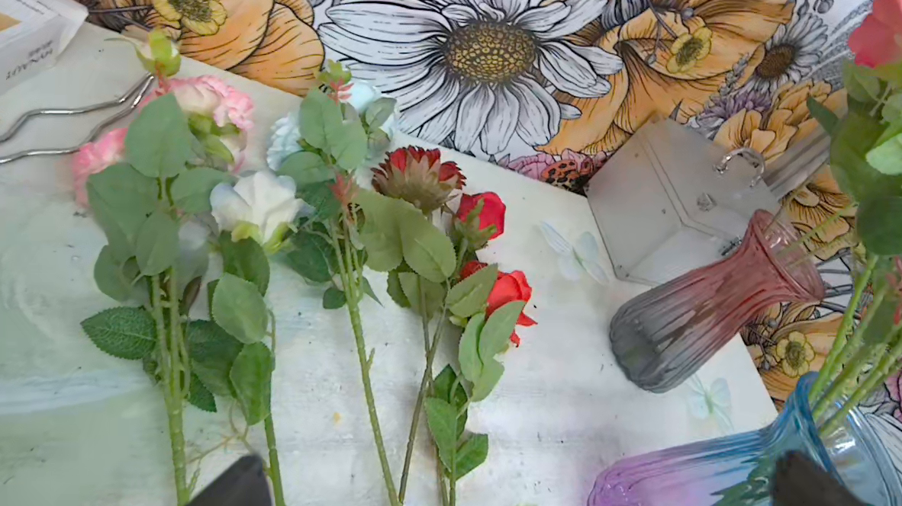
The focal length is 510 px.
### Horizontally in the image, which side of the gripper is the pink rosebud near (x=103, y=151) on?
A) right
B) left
B

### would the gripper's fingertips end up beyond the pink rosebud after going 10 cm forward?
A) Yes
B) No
B

